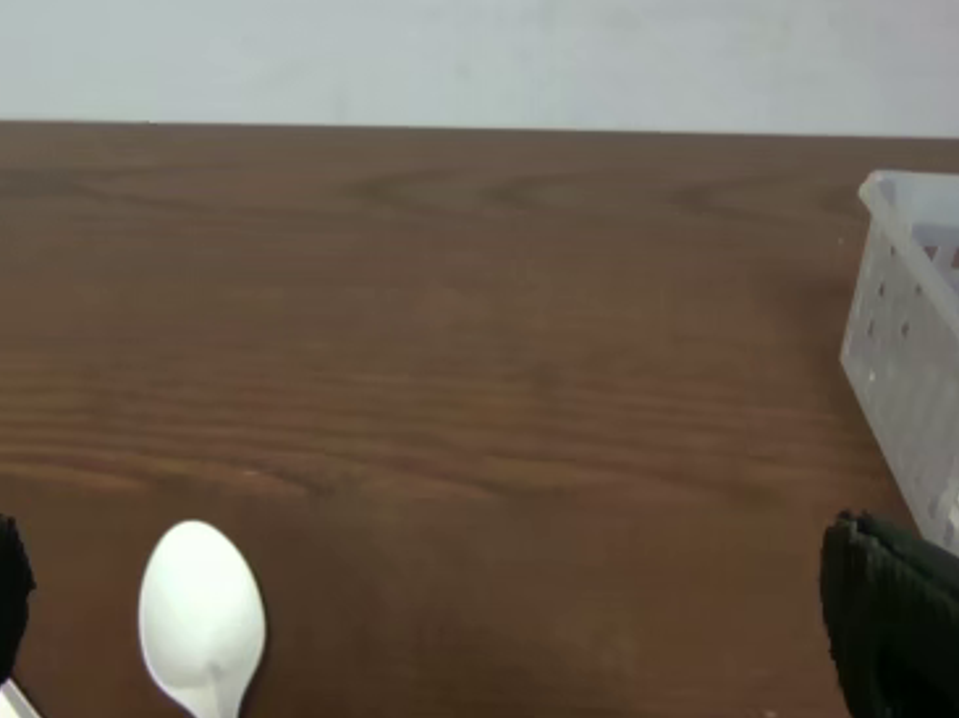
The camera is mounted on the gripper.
<question>how far forward must the claw go to be level with the white plastic spoon at (203, 606)
(in inches) Answer in JSON.</question>
<answer>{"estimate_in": 4.8}</answer>
<question>How far above or below the gripper's pointing line does the white plastic spoon at (203, 606) sit in the in-hand camera? (in inches) Answer in JSON. Positive means up.</question>
<answer>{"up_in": -5.7}</answer>
<question>how far left-right is the white plastic spoon at (203, 606) relative to the hand
(in inches) Answer in JSON. Use signs: + is left.</question>
<answer>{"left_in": 2.6}</answer>
